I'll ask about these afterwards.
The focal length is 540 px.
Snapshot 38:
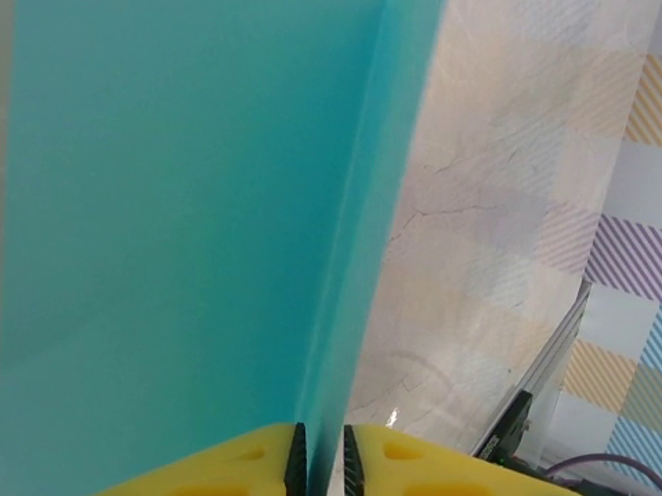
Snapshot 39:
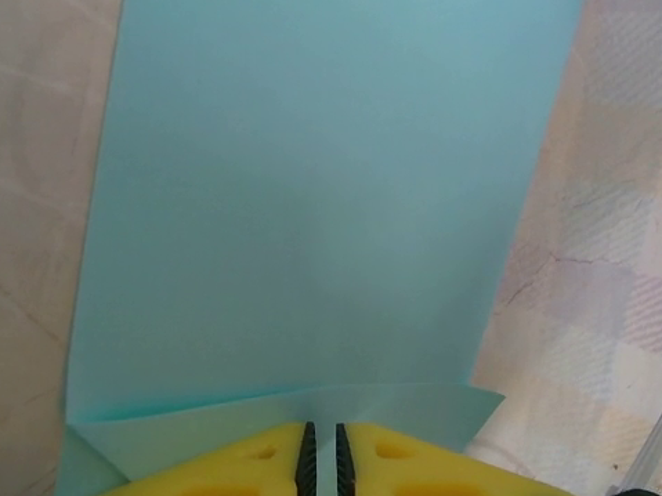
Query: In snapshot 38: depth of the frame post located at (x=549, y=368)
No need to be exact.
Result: roughly 59 cm
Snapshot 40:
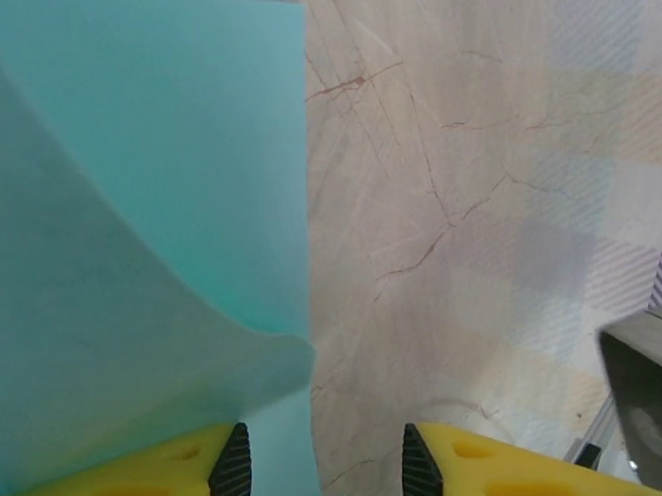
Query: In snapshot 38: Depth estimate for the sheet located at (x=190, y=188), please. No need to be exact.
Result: roughly 11 cm
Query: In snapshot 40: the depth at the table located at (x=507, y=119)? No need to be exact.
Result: roughly 16 cm
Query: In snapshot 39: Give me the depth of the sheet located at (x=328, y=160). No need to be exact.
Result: roughly 8 cm
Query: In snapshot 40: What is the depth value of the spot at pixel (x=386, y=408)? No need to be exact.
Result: roughly 14 cm
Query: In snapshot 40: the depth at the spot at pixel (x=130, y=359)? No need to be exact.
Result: roughly 8 cm
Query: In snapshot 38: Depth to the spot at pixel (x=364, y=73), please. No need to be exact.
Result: roughly 15 cm
